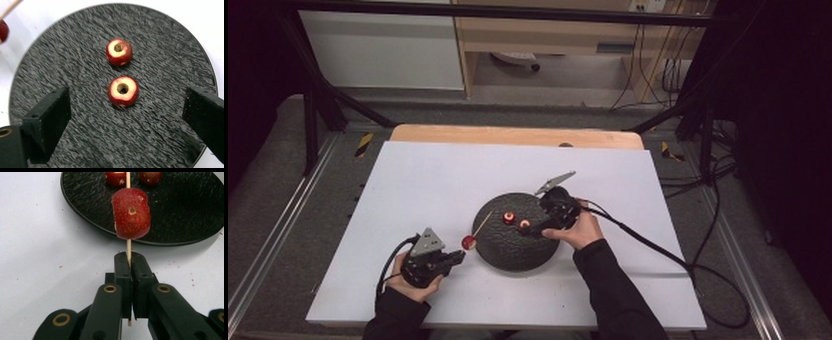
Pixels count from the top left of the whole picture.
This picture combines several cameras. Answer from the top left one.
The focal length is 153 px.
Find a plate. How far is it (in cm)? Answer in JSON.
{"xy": [70, 63], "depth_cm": 18.0}
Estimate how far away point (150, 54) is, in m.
0.171
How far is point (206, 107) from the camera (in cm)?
7.8
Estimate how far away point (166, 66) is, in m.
0.162
